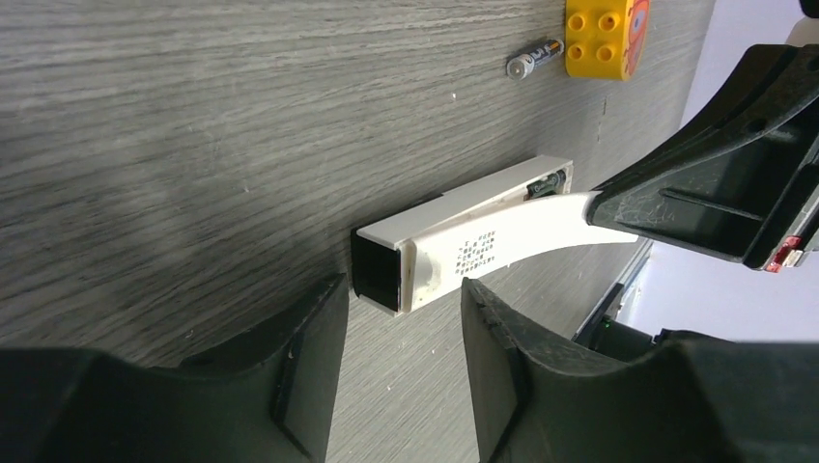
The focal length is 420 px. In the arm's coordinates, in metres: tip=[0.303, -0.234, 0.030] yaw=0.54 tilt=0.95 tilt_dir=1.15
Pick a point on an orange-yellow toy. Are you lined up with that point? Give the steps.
Orange-yellow toy: pixel (607, 23)
Spot straight below the gripper: (400, 283)
Error right in the picture ≈ 0.151 m
Error up in the picture ≈ 0.094 m
Picture right, in the arm's axes = (cos(yaw), sin(yaw)) = (cos(0.54), sin(0.54)) = (0.858, 0.514)
Picture up, in the arm's axes = (-sin(yaw), cos(yaw)) = (-0.514, 0.858)
Move = error right * picture right + error up * picture up = 0.151 * (0.858, 0.514) + 0.094 * (-0.514, 0.858) = (0.081, 0.158) m
Target = tip + move = (0.303, -0.234) + (0.081, 0.158) = (0.384, -0.076) m
Length of the move = sqrt(0.081^2 + 0.158^2) = 0.178 m
Lined up (within 0.02 m)? 0.178 >= 0.02, so no
